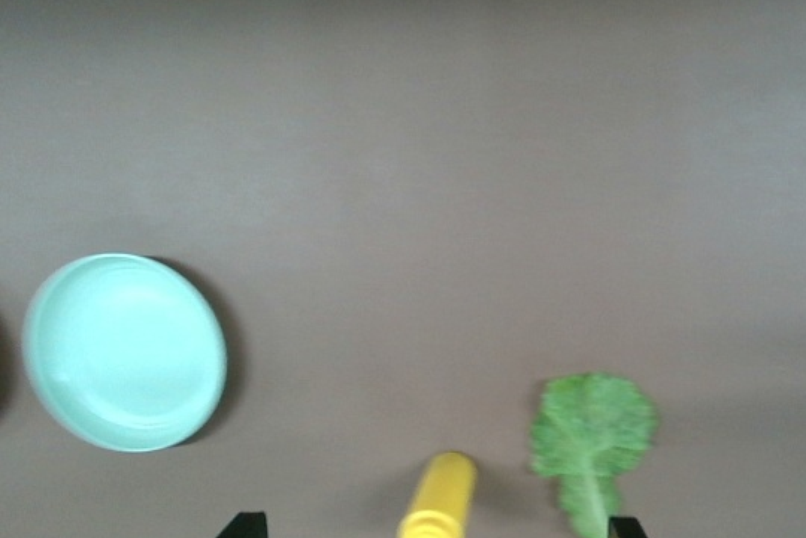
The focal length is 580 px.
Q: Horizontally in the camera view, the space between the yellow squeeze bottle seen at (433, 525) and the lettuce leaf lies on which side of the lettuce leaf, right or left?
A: left
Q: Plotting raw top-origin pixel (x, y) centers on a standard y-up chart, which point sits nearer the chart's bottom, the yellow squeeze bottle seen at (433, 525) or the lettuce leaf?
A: the lettuce leaf
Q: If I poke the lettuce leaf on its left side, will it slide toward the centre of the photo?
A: no
